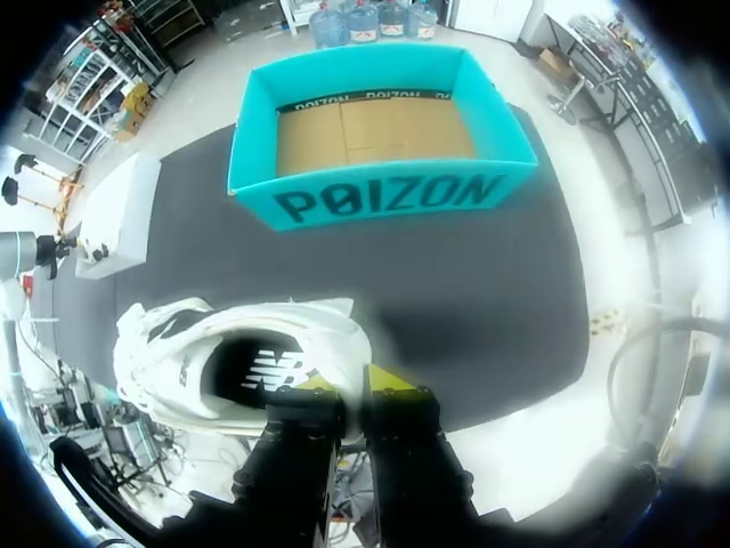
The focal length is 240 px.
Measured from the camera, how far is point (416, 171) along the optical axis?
0.25 metres

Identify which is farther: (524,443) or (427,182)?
(524,443)

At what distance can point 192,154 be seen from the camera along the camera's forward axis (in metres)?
0.45

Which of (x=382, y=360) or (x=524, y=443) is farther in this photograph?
(x=524, y=443)

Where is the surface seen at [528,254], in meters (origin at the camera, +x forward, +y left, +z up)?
(0.367, -0.320, 0.042)

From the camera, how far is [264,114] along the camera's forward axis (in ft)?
1.14

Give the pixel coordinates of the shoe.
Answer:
(195, 343)

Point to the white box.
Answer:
(114,211)

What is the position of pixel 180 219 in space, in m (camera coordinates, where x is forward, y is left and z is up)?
(0.432, 0.403, 0.130)

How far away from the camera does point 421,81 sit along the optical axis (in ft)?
1.18

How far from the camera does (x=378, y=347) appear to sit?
0.37 metres

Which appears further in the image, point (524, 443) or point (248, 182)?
point (524, 443)

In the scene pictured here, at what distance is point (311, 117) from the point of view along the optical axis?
0.42 metres

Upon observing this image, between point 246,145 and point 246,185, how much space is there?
0.220ft

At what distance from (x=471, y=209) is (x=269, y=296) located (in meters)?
0.38

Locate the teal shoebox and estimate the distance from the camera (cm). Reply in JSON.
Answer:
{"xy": [378, 198], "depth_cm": 31.9}

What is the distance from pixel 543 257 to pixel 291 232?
478 millimetres

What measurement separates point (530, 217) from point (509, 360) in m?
0.28

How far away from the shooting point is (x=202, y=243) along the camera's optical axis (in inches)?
16.46

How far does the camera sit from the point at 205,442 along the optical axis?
1103 millimetres
